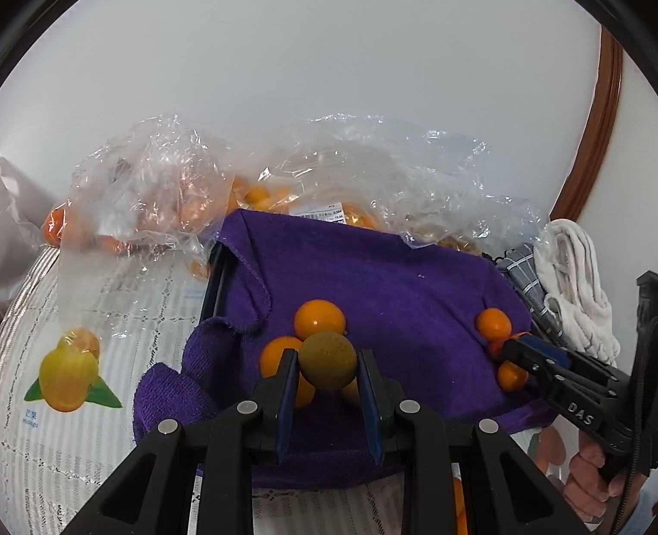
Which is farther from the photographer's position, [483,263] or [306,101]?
[483,263]

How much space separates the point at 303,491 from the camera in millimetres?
102

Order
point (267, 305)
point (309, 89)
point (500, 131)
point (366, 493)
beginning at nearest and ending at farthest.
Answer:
1. point (366, 493)
2. point (267, 305)
3. point (309, 89)
4. point (500, 131)

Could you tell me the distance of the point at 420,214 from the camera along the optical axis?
0.295m

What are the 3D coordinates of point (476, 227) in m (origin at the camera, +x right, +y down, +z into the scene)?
(0.183, -0.053, 0.293)

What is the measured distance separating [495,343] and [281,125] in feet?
1.090

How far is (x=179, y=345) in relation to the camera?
15.1 centimetres

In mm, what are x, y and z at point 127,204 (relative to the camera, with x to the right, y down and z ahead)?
(-173, -58, 175)

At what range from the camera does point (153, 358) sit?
136mm

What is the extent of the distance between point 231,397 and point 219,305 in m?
0.057

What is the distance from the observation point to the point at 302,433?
0.414ft

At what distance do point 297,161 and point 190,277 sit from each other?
0.158 metres

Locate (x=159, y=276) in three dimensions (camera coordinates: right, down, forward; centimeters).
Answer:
(-14.1, 0.5, 18.8)

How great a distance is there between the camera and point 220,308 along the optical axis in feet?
0.503

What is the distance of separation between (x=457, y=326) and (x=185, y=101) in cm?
39.8

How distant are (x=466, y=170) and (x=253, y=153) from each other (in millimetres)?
264

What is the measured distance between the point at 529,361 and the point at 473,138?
26.4 centimetres

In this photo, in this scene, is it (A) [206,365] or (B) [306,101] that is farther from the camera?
(B) [306,101]

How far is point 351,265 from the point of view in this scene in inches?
10.39

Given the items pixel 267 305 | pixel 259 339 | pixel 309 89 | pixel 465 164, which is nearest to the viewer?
pixel 259 339

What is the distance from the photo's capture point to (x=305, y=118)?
0.285 meters

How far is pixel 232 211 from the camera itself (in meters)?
0.228
